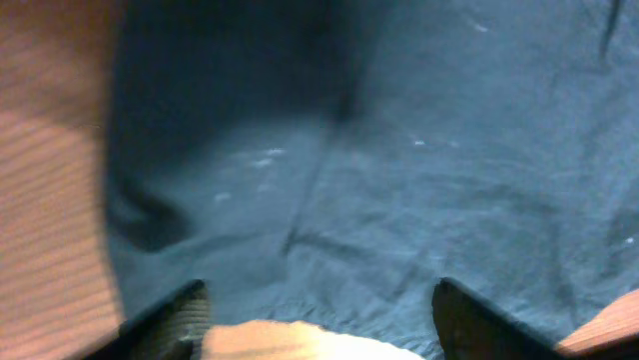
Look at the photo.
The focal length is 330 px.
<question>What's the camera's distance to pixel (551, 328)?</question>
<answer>21.5 cm</answer>
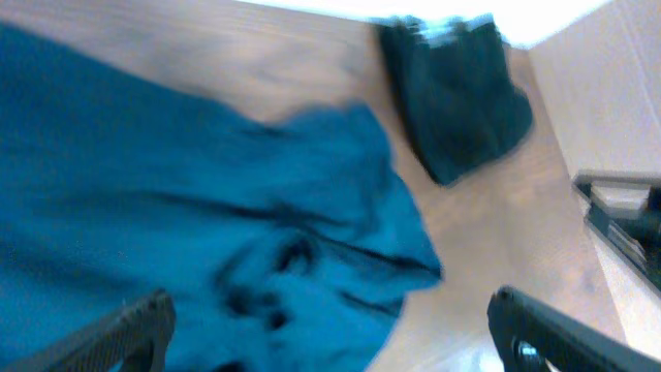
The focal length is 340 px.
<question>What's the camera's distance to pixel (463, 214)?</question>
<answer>52.8 cm</answer>
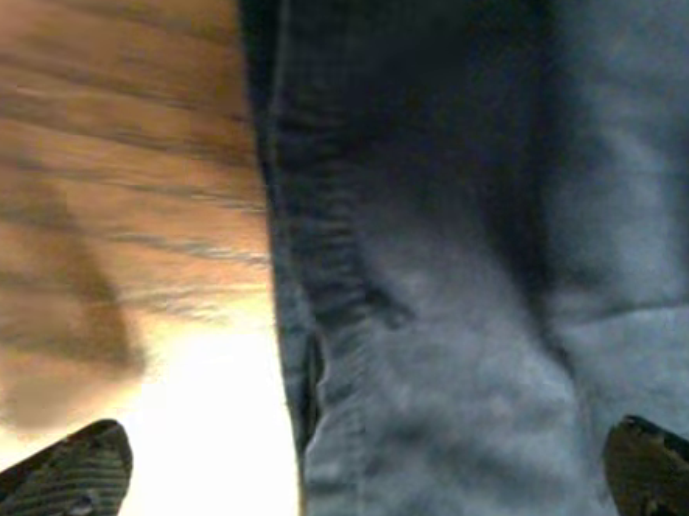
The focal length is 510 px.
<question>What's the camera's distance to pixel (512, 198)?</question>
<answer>12.1 cm</answer>
